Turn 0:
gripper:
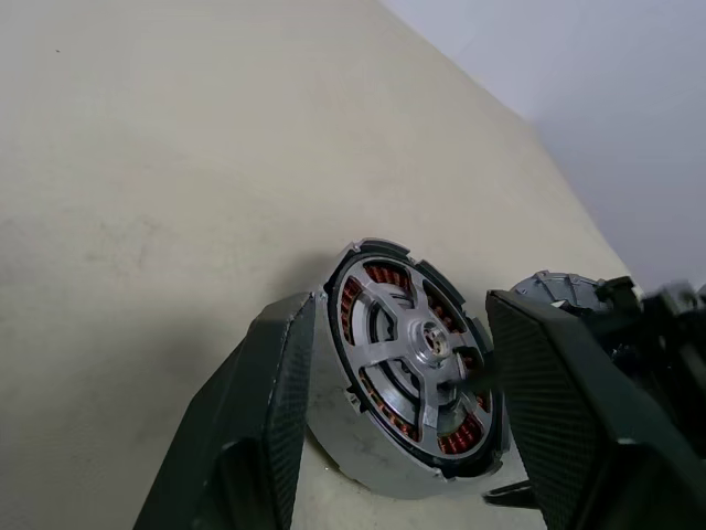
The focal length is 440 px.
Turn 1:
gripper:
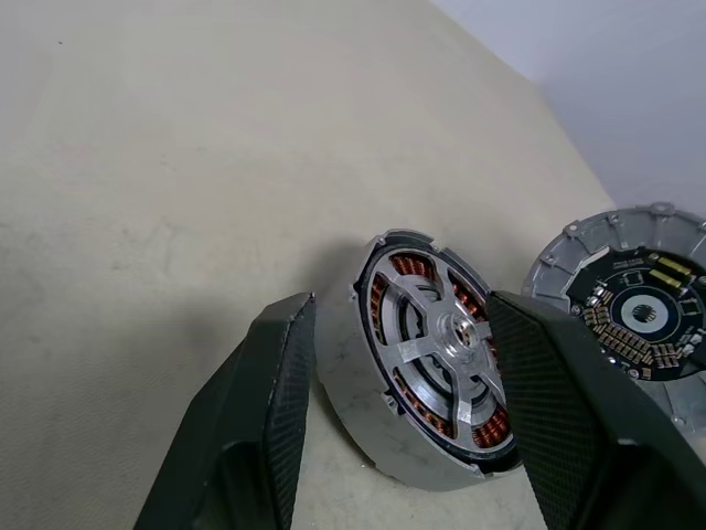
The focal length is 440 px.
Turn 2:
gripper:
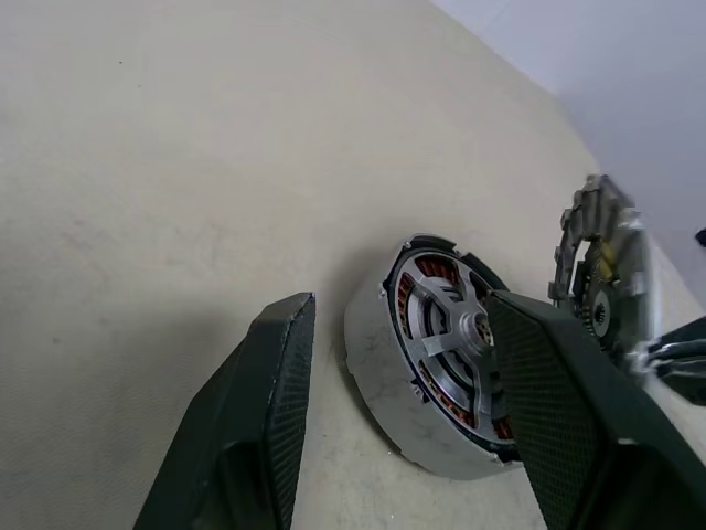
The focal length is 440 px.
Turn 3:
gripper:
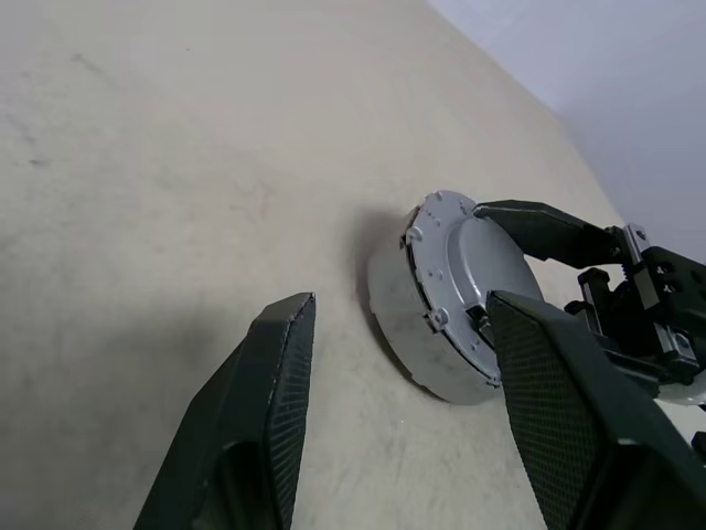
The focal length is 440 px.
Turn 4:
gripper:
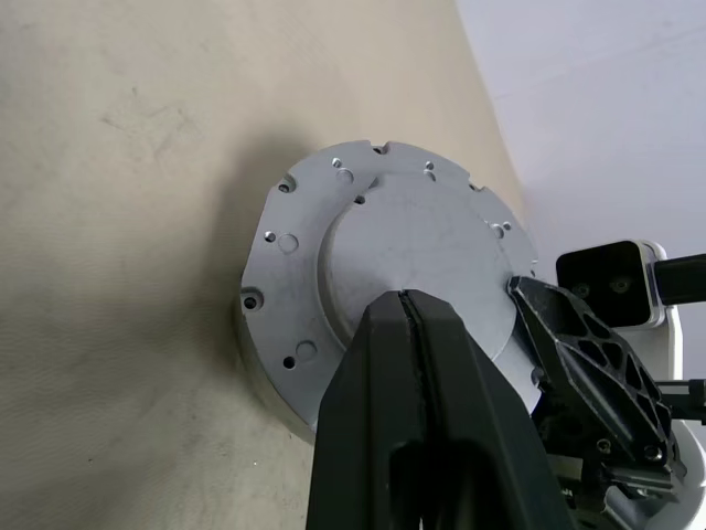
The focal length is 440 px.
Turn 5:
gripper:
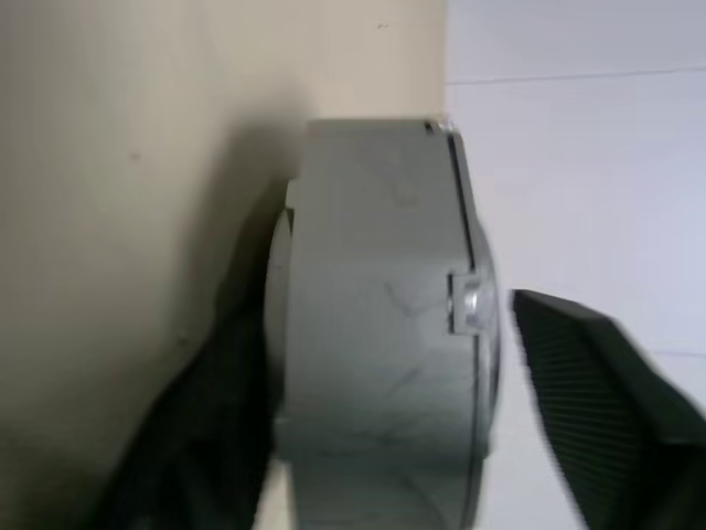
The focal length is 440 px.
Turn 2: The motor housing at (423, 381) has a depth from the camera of 12.0 cm.
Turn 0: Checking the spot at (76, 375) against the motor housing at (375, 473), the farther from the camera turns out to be the motor housing at (375, 473).
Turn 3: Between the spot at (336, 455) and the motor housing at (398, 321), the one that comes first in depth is the spot at (336, 455).
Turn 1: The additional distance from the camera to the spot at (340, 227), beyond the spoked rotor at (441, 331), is 4.4 cm.
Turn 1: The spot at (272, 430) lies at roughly 6.3 cm from the camera.
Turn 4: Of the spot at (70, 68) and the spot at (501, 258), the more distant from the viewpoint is the spot at (501, 258).
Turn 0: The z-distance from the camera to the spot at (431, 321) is 16.0 cm.
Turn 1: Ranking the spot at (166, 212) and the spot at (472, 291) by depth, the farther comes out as the spot at (472, 291).
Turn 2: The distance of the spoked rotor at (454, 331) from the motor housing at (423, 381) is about 2.7 cm.
